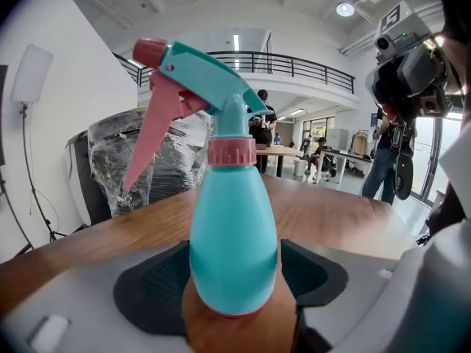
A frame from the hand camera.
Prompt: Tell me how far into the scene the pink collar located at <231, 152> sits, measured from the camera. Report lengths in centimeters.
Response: around 6.6 centimeters

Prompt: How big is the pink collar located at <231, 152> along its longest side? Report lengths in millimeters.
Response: around 29 millimeters

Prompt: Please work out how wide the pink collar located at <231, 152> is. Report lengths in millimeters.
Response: around 16 millimeters

